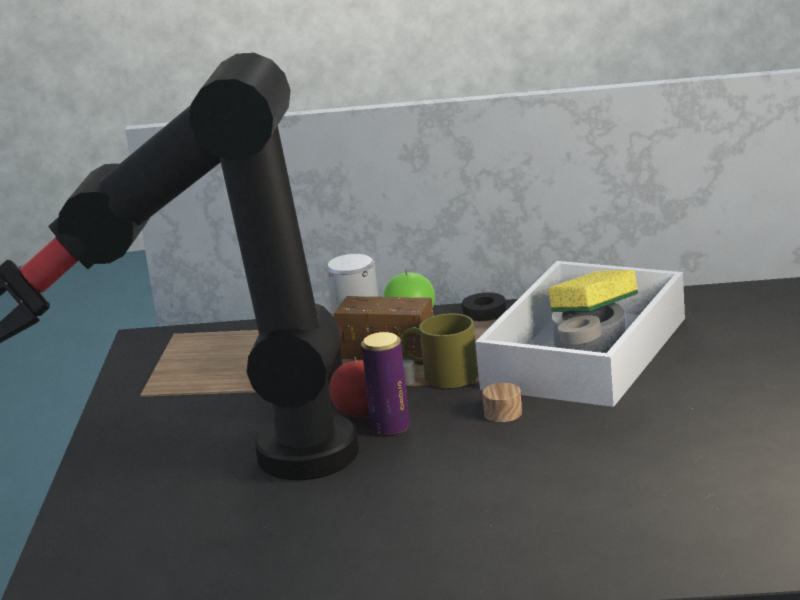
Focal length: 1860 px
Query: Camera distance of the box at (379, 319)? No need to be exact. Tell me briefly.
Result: Approximately 9 feet.
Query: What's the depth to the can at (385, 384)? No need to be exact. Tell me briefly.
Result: It's about 8 feet away.
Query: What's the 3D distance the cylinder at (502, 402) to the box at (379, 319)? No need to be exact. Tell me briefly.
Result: 1 foot
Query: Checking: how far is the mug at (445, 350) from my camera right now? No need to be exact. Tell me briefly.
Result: It's 9 feet away.
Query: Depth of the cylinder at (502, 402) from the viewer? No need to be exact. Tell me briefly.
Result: The camera is 8 feet from the cylinder at (502, 402).
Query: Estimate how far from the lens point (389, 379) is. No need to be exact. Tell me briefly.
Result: It's roughly 8 feet from the lens.
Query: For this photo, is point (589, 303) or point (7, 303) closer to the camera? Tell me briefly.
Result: Point (589, 303) sits closer.
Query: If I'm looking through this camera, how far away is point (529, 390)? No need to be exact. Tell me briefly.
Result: The depth is 8 feet.
